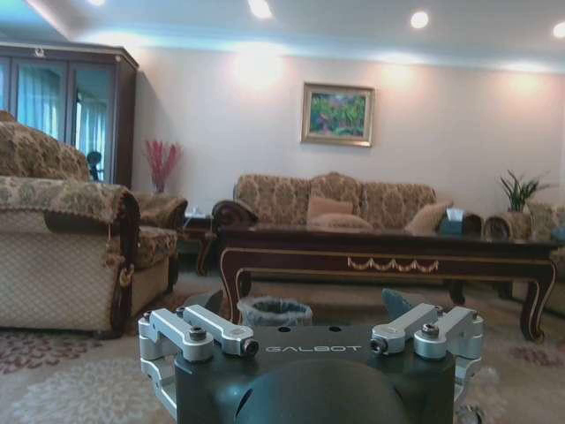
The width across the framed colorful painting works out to 77.0 centimetres.
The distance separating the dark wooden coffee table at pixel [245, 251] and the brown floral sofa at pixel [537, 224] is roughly 223.5 centimetres.
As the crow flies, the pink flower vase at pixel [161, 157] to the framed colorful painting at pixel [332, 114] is 188.4 centimetres.
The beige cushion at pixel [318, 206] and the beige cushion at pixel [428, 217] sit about 101.9 centimetres from each other.
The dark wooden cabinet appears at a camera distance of 333.0 centimetres.
